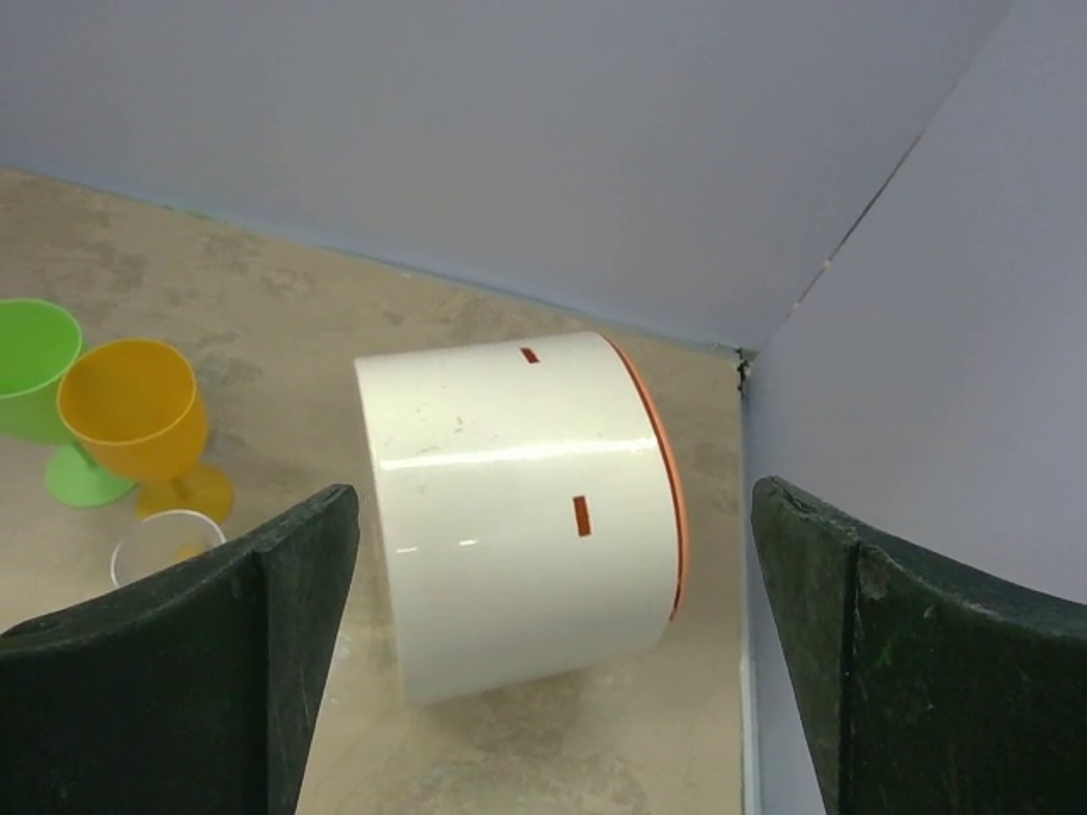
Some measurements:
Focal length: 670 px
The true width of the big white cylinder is 16.9 centimetres.
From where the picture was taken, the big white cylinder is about 36.7 centimetres away.
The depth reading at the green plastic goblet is 46.9 centimetres.
